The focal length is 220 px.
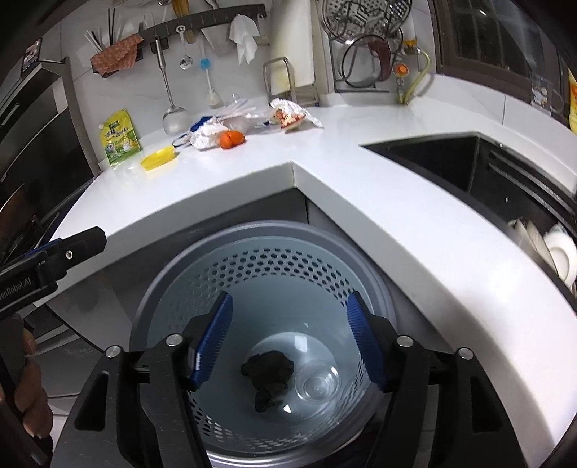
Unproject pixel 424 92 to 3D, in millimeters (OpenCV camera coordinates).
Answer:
(442, -503, 494)

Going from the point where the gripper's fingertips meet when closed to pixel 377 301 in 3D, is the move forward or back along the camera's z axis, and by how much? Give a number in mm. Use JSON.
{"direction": "forward", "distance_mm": 47}

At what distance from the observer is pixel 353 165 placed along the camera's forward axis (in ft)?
0.726

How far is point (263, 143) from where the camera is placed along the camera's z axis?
0.320 m

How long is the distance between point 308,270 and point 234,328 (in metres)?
0.179

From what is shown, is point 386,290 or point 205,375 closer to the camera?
point 205,375

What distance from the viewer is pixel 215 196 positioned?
23.7cm

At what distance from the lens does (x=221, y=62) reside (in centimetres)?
52.6

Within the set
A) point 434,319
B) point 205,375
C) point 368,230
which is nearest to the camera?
point 205,375

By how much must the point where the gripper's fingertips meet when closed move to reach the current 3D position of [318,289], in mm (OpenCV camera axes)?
(38, 23, 171)

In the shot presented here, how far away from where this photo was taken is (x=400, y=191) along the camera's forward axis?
0.573 ft

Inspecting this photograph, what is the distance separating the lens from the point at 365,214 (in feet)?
0.520

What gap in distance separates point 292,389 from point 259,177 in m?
0.334

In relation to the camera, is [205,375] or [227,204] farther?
[227,204]

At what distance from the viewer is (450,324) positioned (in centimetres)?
10.4

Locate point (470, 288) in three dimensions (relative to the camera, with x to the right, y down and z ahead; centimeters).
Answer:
(10.6, 2.5, 9.7)

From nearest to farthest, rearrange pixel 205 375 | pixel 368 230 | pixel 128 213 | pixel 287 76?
pixel 205 375, pixel 368 230, pixel 128 213, pixel 287 76

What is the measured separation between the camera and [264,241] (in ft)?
0.917

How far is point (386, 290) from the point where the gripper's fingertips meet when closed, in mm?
97

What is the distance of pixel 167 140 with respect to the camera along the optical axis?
56.1cm

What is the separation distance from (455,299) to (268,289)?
0.899 ft

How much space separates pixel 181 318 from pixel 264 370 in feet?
0.585

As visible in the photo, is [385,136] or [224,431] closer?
[224,431]

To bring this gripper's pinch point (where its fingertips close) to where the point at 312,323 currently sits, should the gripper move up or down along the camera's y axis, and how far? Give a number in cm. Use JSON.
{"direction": "down", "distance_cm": 9.5}

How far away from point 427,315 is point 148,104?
2.825 feet

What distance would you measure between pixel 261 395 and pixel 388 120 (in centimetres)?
58.6

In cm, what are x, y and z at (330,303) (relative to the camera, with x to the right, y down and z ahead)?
(5.6, 7.9, 29.5)
